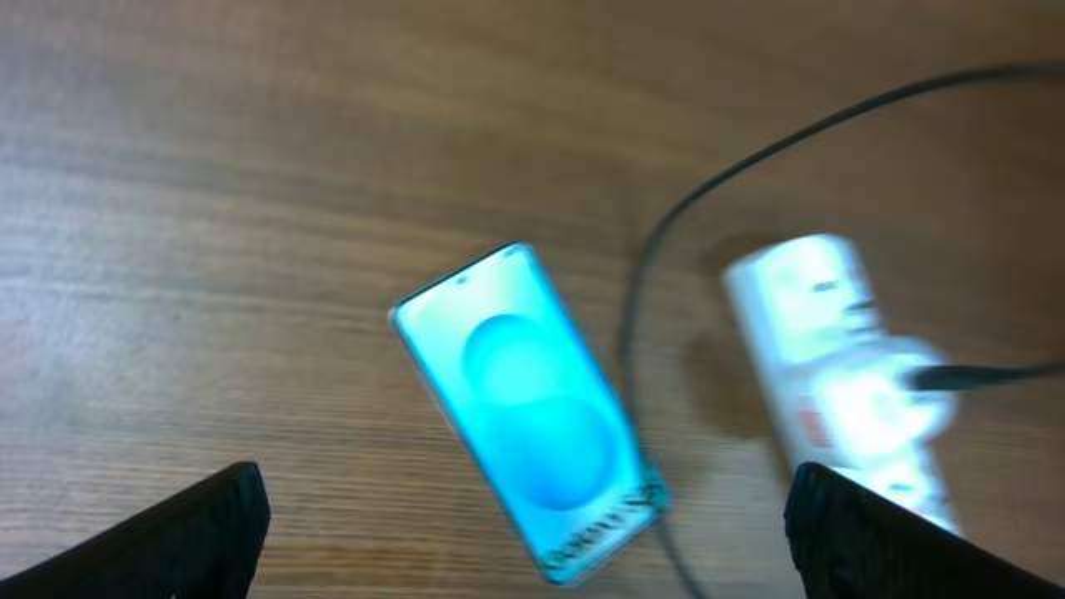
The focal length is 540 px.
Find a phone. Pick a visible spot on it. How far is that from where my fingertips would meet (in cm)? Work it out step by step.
Where the fingertips would meet: at (528, 492), depth ≈ 9.5 cm
Phone: at (511, 375), depth ≈ 24.7 cm
Ahead = object depth - fingertip depth = 24.7 - 9.5 = 15.2 cm
Right of the fingertips ≈ -0.9 cm
Down from the fingertips ≈ 0.0 cm
Distance = sqrt(ahead^2 + right^2 + down^2) = sqrt(15.2^2 + (-0.9)^2 + 0.0^2) = 15.2 cm
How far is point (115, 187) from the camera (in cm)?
22.1
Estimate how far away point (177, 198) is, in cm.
22.6
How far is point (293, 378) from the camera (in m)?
0.228
